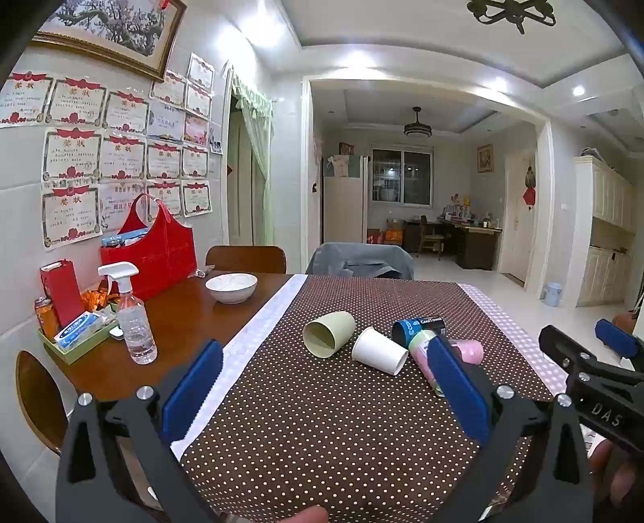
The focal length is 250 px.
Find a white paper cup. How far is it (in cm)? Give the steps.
Position in the image: (374, 349)
Edges: (372, 367), (387, 337)
Apparent size = √((387 - 372)² + (367 - 337)²) = 34 px
Physical size ≈ 6.0 cm
Depth = focal length × physical size / apparent size = 250 × 6.0 / 34 = 44.1 cm
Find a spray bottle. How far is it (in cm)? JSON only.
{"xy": [133, 318], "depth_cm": 37.9}
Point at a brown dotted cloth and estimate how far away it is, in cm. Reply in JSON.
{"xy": [349, 438], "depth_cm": 28.1}
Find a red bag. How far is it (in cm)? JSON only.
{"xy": [164, 256], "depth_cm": 79.0}
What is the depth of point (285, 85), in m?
2.17
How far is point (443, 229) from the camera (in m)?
4.56
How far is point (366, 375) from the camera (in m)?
0.42
